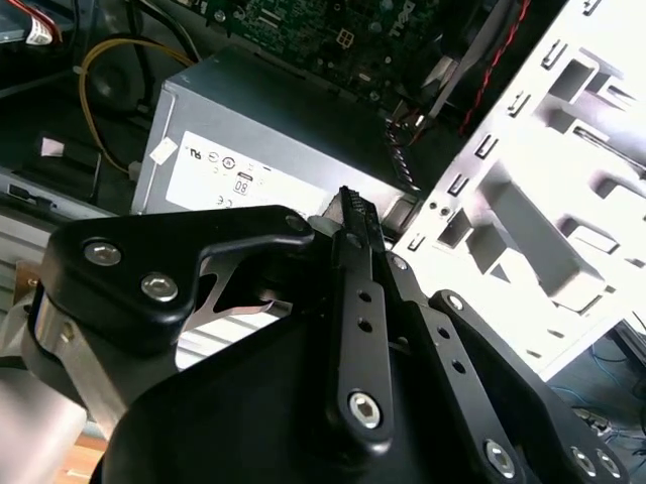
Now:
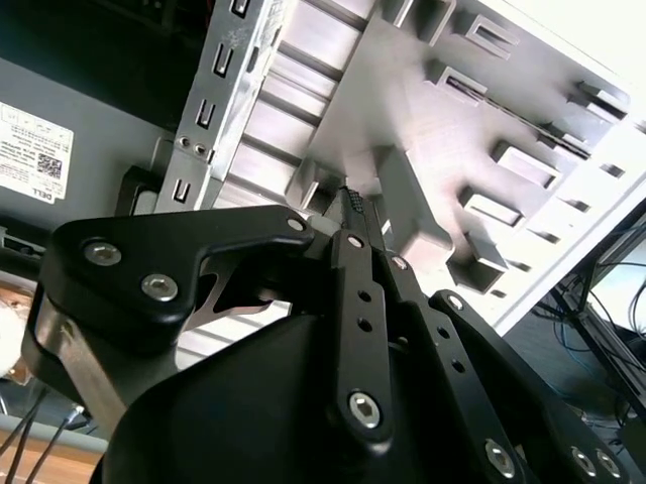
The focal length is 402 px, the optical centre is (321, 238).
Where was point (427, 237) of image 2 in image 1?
[587, 276]
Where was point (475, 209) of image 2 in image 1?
[579, 239]
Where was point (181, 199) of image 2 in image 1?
[411, 248]
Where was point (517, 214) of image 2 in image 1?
[614, 243]
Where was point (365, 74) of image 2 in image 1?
hidden
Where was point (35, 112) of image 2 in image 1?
[299, 176]
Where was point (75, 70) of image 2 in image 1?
[321, 138]
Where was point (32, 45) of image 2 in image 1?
[285, 118]
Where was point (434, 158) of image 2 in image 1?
[544, 194]
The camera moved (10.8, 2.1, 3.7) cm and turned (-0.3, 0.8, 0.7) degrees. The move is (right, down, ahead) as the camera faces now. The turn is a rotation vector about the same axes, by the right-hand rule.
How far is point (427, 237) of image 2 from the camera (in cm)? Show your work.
In image 1: (587, 276)
Lens distortion: small
With the camera's turn undone = (587, 276) rotated by (0.3, -0.8, -0.7) degrees = (579, 270)
Parallax in x = 579 - 427 = 152 px
Pixels from centre = 579 - 321 = 258 px
Depth = (focal length * move right - pixels from centre * move ahead) / parallax = (402 * 10.8 - 258 * 3.7) / 152 = (4341.6 - 954.6) / 152 = 3387 / 152 = 22.3 cm
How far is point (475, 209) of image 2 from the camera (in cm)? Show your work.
In image 1: (579, 239)
Lens distortion: small
With the camera's turn undone = (579, 239) rotated by (0.3, -0.8, -0.7) degrees = (571, 234)
Parallax in x = 571 - 475 = 96 px
Pixels from centre = 571 - 321 = 250 px
Depth = (focal length * move right - pixels from centre * move ahead) / parallax = (402 * 10.8 - 250 * 3.7) / 96 = (4341.6 - 925) / 96 = 3416.6 / 96 = 35.6 cm
